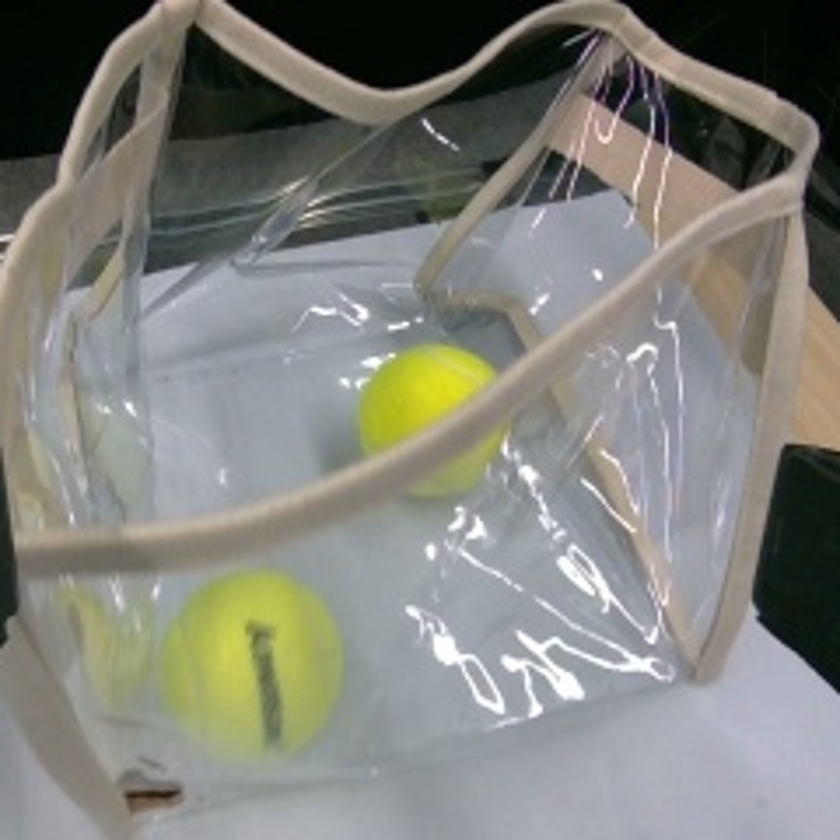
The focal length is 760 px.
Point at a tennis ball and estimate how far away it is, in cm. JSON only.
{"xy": [253, 645], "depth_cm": 30.6}
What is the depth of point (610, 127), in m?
0.33
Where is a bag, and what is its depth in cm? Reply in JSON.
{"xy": [358, 575], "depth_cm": 33.5}
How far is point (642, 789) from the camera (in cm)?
29.5
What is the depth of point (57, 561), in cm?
11.0
